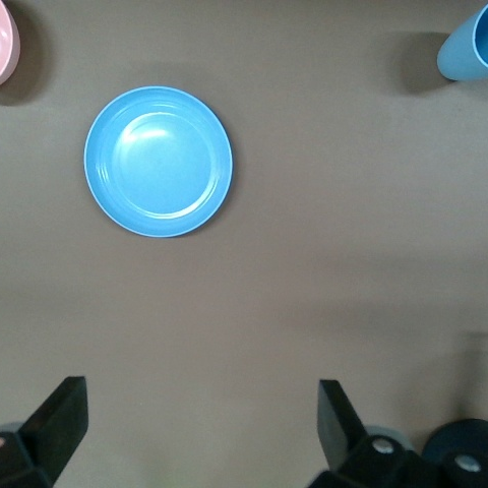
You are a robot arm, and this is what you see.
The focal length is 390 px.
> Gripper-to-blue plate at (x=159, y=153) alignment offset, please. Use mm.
86mm left, 142mm up.
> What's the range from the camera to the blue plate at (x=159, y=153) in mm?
Approx. 540mm.
